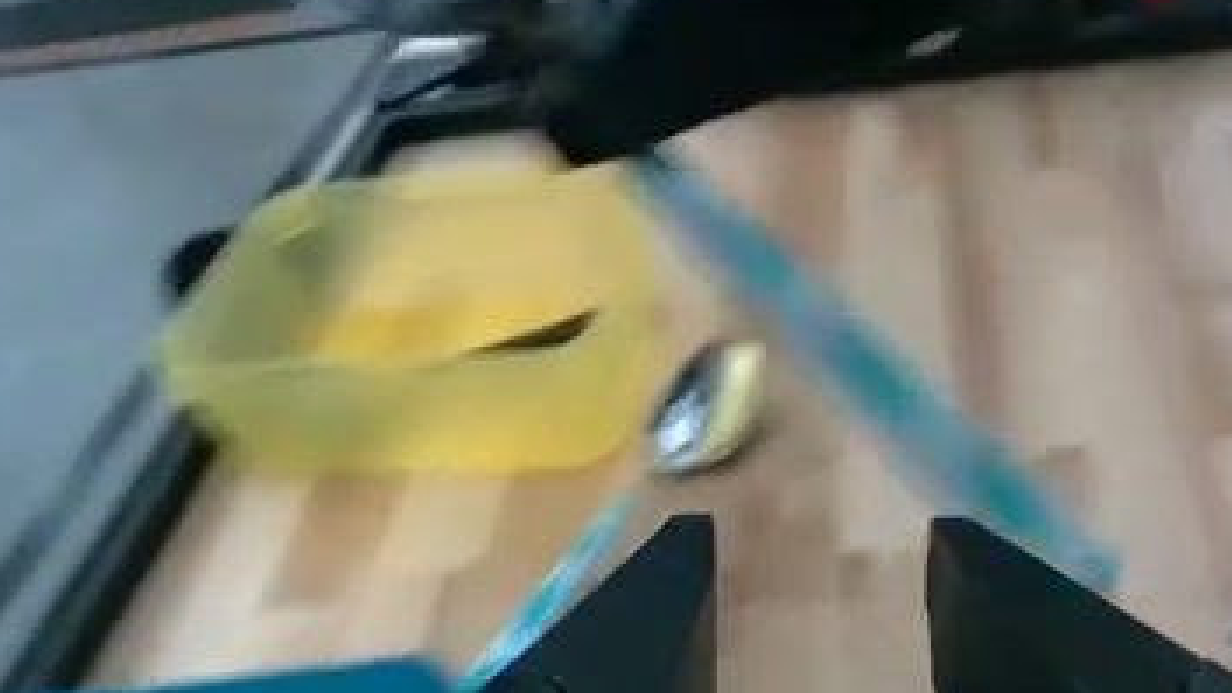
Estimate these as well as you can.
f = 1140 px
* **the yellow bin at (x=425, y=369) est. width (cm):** 19
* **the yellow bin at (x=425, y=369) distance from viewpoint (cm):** 42
